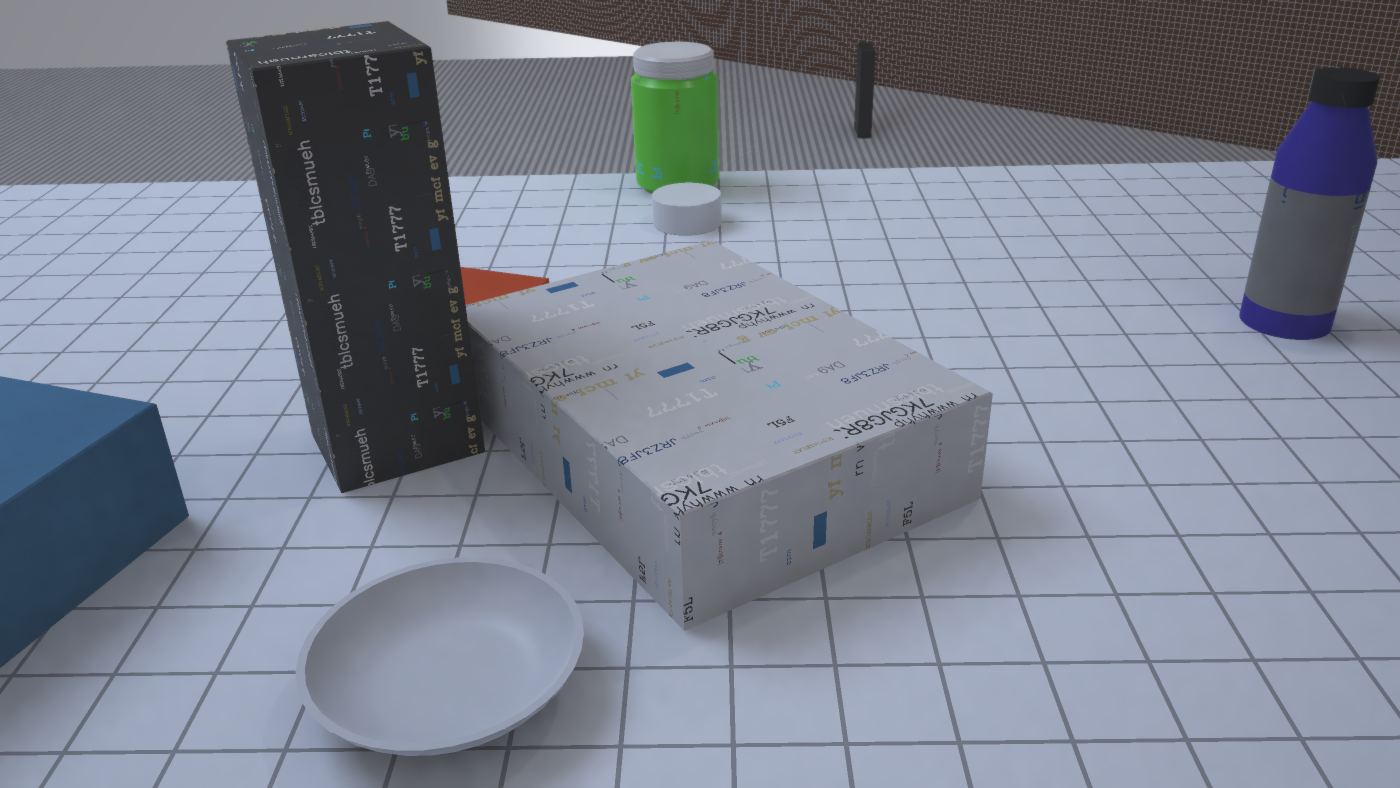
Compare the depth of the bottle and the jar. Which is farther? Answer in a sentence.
The jar is deeper.
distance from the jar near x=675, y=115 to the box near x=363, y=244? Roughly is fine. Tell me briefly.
About 39 cm.
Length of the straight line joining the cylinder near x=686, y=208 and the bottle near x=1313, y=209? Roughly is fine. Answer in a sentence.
I get 38 cm.
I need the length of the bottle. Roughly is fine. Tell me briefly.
About 14 cm, I think.
